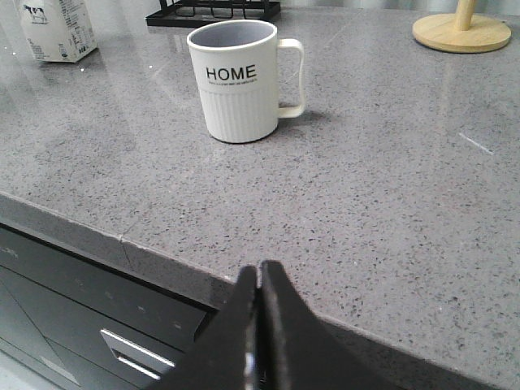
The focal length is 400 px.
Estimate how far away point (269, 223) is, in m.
0.292
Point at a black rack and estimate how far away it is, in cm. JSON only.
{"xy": [193, 14], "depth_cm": 76.3}
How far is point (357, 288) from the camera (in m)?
0.240
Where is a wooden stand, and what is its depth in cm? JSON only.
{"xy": [461, 32], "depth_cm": 53.5}
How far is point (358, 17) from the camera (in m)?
0.673
